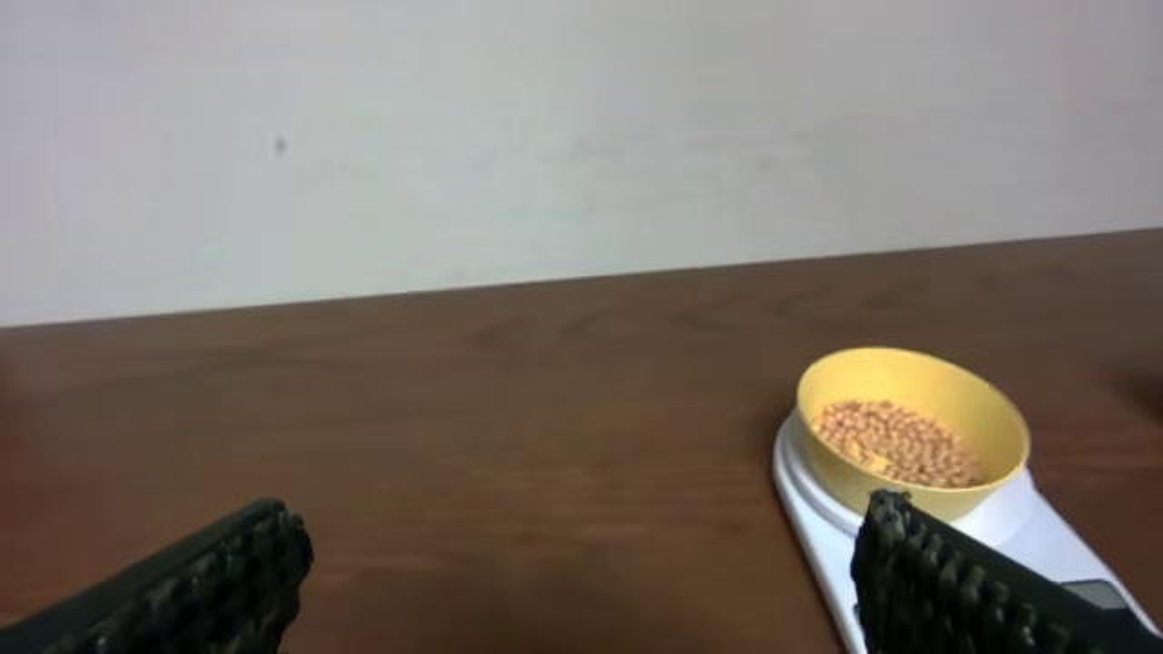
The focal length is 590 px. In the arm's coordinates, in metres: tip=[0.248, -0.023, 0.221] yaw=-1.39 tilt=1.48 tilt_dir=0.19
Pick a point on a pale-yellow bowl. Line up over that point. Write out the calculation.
Pale-yellow bowl: pixel (905, 378)
Going straight down, the gripper lands: below the image
Error right in the image ≈ 0.206 m
Error up in the image ≈ 0.250 m
Image right, in the arm's axes = (cos(yaw), sin(yaw)) = (cos(-1.39), sin(-1.39)) = (0.180, -0.984)
Image up, in the arm's axes = (-sin(yaw), cos(yaw)) = (0.984, 0.180)
Move = error right × image right + error up × image up = 0.206 × (0.180, -0.984) + 0.250 × (0.984, 0.180) = (0.283, -0.158) m
Target = tip + move = (0.248, -0.023) + (0.283, -0.158) = (0.531, -0.181) m
Distance to move = √(0.283² + (-0.158)²) = 0.324 m
Lined up before moving (within 0.02 m)? 0.324 ≥ 0.02, so no
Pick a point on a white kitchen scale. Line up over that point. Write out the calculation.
White kitchen scale: pixel (1014, 524)
Going straight down, the gripper lands: below the image
Error right in the image ≈ 0.239 m
Error up in the image ≈ 0.163 m
Image right, in the arm's axes = (cos(yaw), sin(yaw)) = (cos(-1.39), sin(-1.39)) = (0.180, -0.984)
Image up, in the arm's axes = (-sin(yaw), cos(yaw)) = (0.984, 0.180)
Move = error right × image right + error up × image up = 0.239 × (0.180, -0.984) + 0.163 × (0.984, 0.180) = (0.203, -0.206) m
Target = tip + move = (0.248, -0.023) + (0.203, -0.206) = (0.451, -0.229) m
Distance to move = √(0.203² + (-0.206)²) = 0.289 m
Lined up before moving (within 0.02 m)? 0.289 ≥ 0.02, so no
